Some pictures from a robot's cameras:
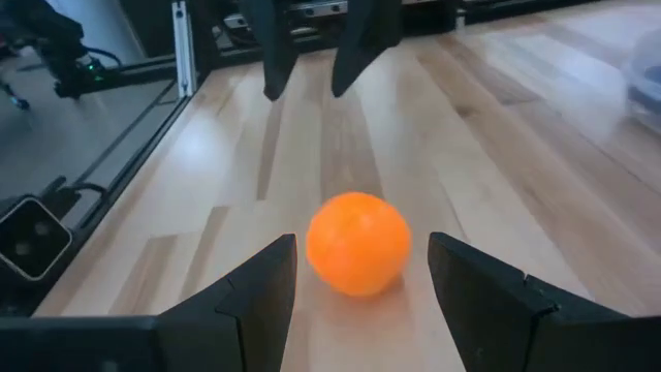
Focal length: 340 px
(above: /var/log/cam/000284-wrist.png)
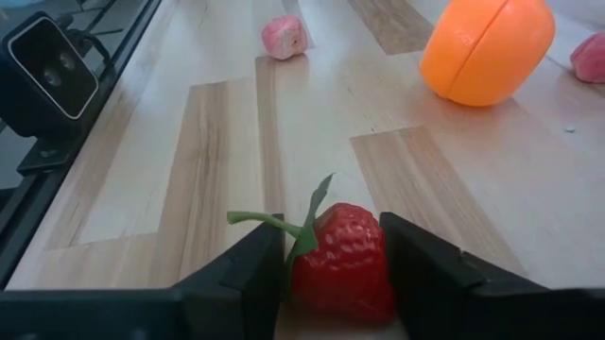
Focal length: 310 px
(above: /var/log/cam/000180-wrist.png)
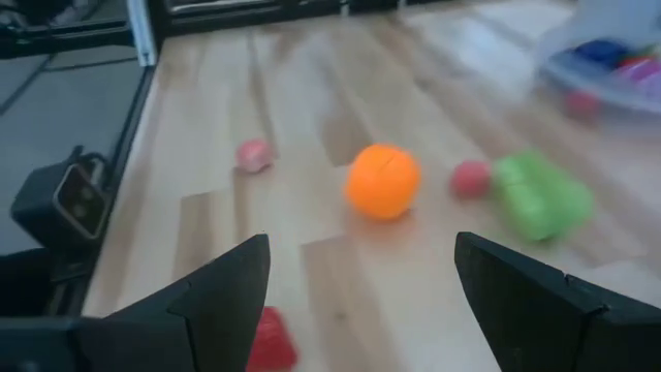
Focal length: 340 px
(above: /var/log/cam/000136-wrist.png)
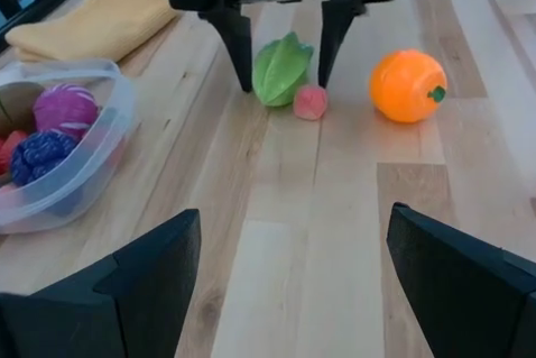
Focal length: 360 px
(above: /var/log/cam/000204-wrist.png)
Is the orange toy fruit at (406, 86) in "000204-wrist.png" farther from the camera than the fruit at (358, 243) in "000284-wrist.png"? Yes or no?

Yes.

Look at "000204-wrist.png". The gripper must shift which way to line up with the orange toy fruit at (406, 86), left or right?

Right.

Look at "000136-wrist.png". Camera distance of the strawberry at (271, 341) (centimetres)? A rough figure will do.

Roughly 17cm.

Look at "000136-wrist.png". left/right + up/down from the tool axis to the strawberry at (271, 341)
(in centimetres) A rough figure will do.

4cm left / 8cm down.

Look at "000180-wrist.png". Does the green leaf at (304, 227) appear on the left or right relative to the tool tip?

Left.

